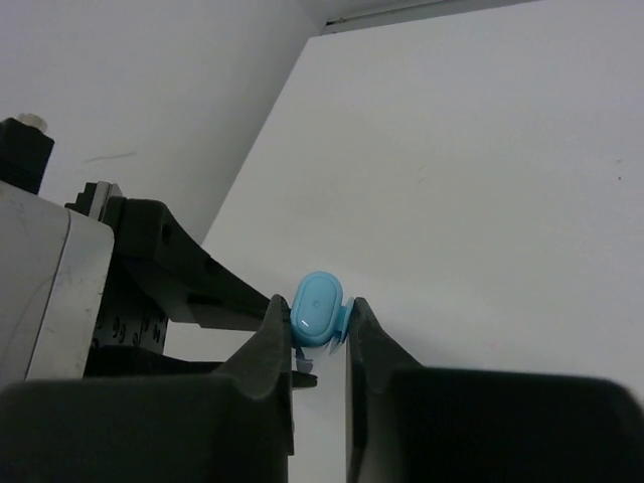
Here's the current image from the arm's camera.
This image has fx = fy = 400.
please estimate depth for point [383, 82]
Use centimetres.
About 53.5 cm.
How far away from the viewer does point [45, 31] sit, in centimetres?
About 53.4 cm.
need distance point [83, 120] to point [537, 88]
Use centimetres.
About 61.0 cm.
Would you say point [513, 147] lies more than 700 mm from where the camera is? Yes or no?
No.
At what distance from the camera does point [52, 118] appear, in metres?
About 0.564 m.
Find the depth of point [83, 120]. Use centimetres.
About 58.8 cm.
